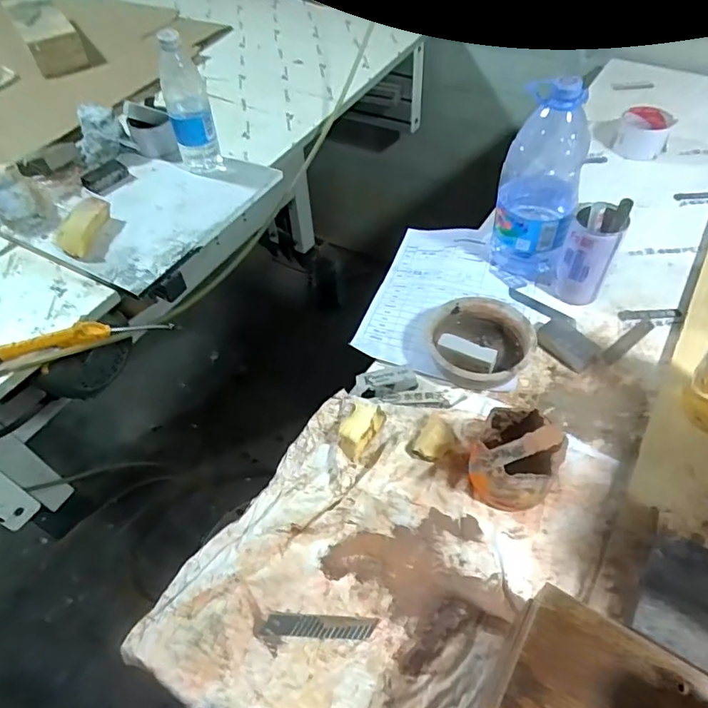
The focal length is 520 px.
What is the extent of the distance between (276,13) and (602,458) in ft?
4.379

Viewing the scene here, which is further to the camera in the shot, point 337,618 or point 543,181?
point 543,181

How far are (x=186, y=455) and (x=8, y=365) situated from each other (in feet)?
3.369

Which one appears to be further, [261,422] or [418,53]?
[261,422]

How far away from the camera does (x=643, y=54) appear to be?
1.100 m

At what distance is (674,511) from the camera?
49.1cm

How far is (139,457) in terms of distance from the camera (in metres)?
1.522

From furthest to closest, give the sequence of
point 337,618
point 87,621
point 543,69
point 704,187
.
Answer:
point 87,621 > point 543,69 > point 704,187 > point 337,618

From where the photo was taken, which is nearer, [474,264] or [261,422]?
[474,264]

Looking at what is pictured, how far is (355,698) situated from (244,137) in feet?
2.923

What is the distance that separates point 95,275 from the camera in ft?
2.298

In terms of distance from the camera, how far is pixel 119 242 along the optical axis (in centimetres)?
74.6

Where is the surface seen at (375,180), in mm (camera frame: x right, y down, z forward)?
(69, -568, 1701)

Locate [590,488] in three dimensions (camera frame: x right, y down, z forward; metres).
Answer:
(0.241, 0.137, 0.529)

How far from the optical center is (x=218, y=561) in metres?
0.499

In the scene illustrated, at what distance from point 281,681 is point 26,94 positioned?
115.5 centimetres

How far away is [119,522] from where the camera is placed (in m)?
1.412

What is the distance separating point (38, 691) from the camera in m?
1.236

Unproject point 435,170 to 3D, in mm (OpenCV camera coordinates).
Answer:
(254, -575, 1628)

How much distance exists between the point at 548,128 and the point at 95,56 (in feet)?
3.419

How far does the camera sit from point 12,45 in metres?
1.166

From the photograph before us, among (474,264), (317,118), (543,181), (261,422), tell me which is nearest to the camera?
(543,181)

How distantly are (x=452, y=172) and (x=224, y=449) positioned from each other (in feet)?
3.730
